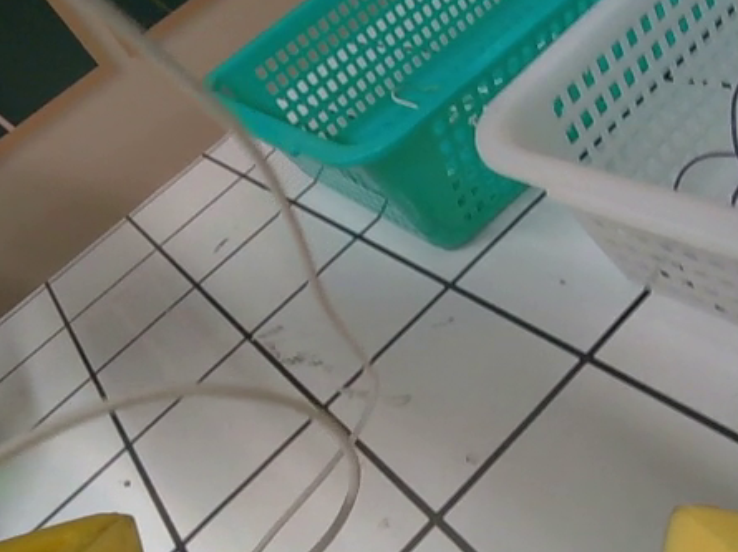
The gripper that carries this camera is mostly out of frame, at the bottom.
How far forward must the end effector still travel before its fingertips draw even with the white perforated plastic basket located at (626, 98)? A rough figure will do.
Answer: That'd be 25 cm.
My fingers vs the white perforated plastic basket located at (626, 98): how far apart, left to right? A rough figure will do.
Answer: That's 11 cm right.
